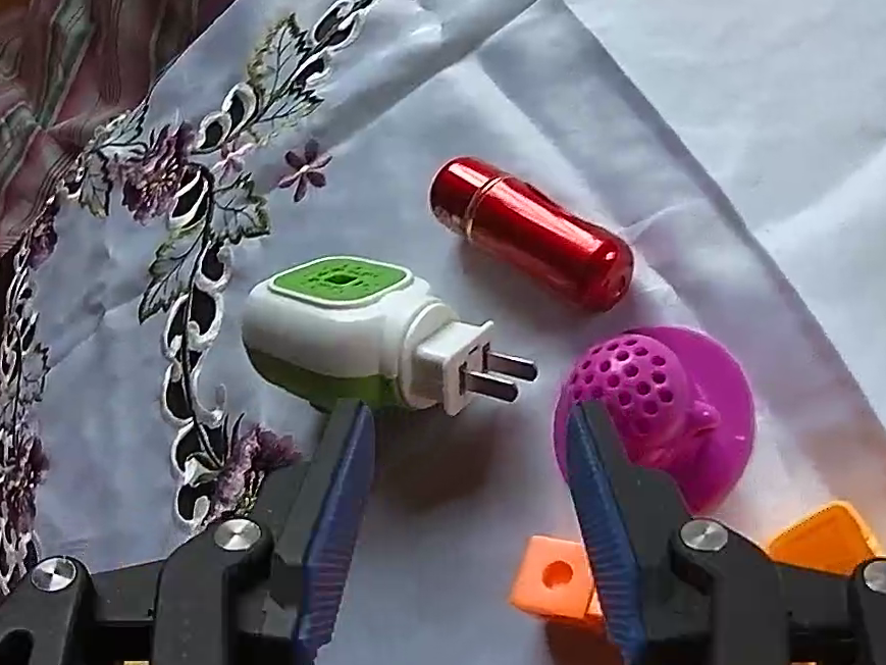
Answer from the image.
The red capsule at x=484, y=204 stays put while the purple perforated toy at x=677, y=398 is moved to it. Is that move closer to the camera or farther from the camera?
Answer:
farther
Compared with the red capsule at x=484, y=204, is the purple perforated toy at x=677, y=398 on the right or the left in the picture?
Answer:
right
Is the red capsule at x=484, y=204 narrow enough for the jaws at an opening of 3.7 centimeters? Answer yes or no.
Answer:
yes
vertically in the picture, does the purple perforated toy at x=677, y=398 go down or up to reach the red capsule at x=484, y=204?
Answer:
up
